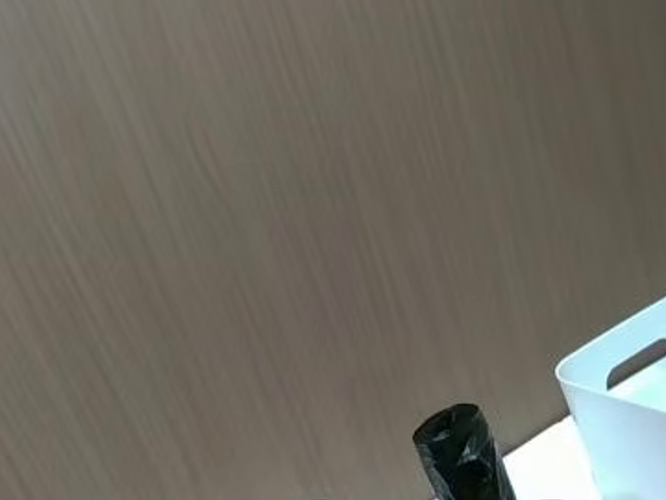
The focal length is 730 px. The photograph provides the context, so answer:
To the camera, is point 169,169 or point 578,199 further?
point 578,199

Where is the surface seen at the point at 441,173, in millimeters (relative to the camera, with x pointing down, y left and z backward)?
(-63, -90, -611)

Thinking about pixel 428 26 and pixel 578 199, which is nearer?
pixel 428 26

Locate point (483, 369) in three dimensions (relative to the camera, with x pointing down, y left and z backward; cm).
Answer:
(10.7, -13.5, -64.3)

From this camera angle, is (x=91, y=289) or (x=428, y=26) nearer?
(x=91, y=289)

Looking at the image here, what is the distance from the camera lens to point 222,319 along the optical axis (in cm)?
54.2

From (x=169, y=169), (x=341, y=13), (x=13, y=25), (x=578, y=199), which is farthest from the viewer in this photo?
(x=578, y=199)

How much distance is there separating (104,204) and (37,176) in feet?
0.15

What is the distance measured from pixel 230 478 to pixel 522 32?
0.44 meters

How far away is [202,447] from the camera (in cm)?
54.1

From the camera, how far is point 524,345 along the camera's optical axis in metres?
0.66

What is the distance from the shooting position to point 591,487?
56.8 centimetres

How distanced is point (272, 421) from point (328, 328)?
0.08m

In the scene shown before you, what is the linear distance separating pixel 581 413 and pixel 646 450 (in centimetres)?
5.7

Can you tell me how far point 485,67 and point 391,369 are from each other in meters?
0.27

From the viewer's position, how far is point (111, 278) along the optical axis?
0.51 meters

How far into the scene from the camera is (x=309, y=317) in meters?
0.57

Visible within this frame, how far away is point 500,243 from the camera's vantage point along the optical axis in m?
0.64

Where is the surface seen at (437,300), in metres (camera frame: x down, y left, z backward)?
(0.044, -0.089, -0.618)

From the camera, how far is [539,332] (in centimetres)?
66.6

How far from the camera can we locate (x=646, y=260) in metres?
0.71

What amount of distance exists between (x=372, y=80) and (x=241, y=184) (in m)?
0.14

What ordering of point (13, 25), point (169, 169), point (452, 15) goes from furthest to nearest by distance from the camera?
1. point (452, 15)
2. point (169, 169)
3. point (13, 25)
